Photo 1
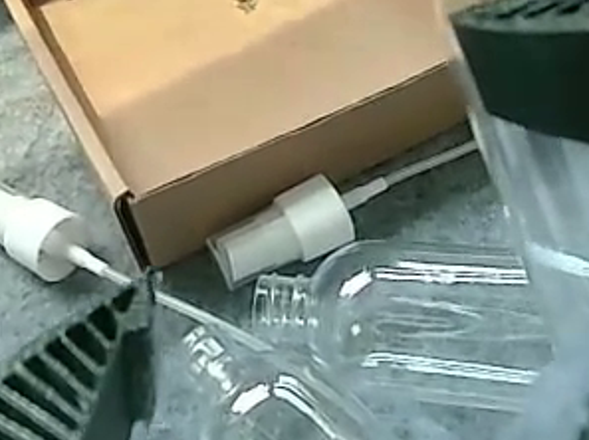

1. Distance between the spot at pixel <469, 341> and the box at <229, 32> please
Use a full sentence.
The spot at pixel <469, 341> and the box at <229, 32> sit about 14.7 centimeters from each other.
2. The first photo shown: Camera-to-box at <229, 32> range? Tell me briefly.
The depth of the box at <229, 32> is 33.7 centimeters.
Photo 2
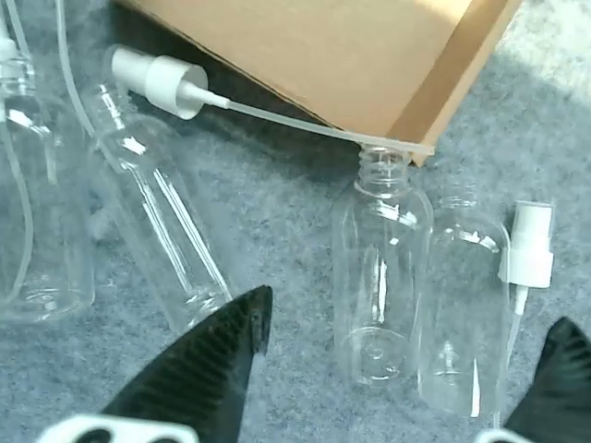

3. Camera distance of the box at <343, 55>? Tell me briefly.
The depth of the box at <343, 55> is 19.8 centimeters.
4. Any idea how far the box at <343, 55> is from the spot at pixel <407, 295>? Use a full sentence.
The spot at pixel <407, 295> lies at a distance from the box at <343, 55> of about 12.7 centimeters.
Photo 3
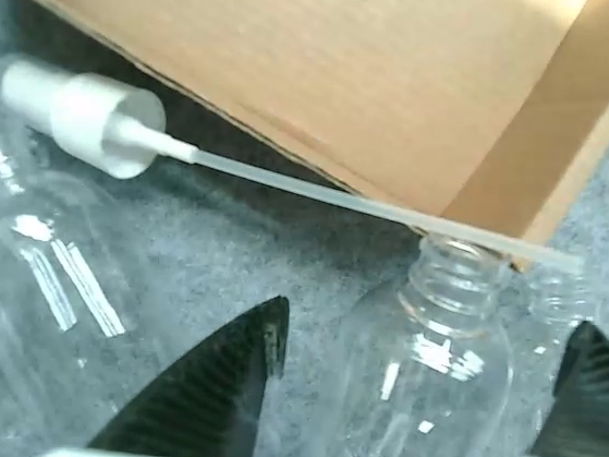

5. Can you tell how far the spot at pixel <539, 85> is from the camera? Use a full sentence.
Seen from the camera, the spot at pixel <539, 85> lies at a depth of 14.2 centimeters.
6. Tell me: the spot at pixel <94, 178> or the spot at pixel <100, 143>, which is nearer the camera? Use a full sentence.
Between the spot at pixel <94, 178> and the spot at pixel <100, 143>, the one closer to the camera is the spot at pixel <100, 143>.
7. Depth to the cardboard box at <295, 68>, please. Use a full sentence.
The distance from the camera to the cardboard box at <295, 68> is 14.4 centimeters.
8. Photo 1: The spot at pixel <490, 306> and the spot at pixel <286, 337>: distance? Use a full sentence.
The distance from the spot at pixel <490, 306> to the spot at pixel <286, 337> is 5.9 centimeters.
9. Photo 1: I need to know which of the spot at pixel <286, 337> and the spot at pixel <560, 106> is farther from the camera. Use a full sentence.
For the spot at pixel <286, 337> versus the spot at pixel <560, 106>, the deeper object is the spot at pixel <286, 337>.
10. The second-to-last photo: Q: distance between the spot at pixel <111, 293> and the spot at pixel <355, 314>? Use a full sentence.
The spot at pixel <111, 293> and the spot at pixel <355, 314> are 12.7 centimeters apart.
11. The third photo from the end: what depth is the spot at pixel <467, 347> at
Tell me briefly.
The depth of the spot at pixel <467, 347> is 26.4 centimeters.
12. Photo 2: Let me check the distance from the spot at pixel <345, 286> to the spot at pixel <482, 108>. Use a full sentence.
Taking depth into account, the spot at pixel <345, 286> and the spot at pixel <482, 108> are 11.4 centimeters apart.
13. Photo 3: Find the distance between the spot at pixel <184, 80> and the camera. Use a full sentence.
The distance between the camera and the spot at pixel <184, 80> comes out to 10.8 centimeters.
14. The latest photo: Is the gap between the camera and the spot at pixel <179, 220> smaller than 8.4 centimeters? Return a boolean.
False
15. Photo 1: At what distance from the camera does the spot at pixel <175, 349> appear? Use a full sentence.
The camera sees the spot at pixel <175, 349> at a depth of 26.9 centimeters.
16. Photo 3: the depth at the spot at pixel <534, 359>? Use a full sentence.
The distance from the camera to the spot at pixel <534, 359> is 16.0 centimeters.
